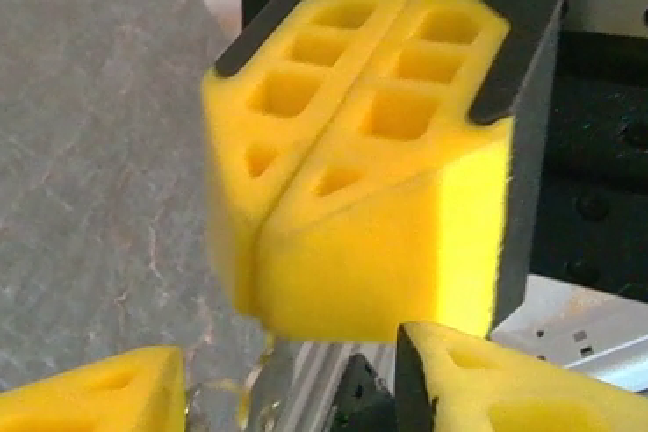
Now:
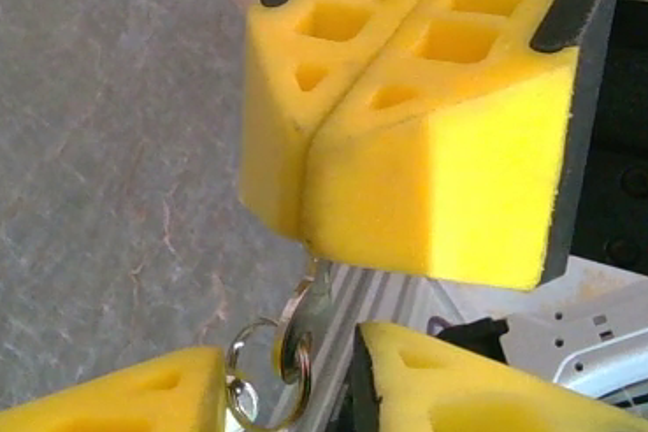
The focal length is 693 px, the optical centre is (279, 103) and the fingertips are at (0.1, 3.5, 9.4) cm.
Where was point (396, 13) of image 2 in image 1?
[342, 81]
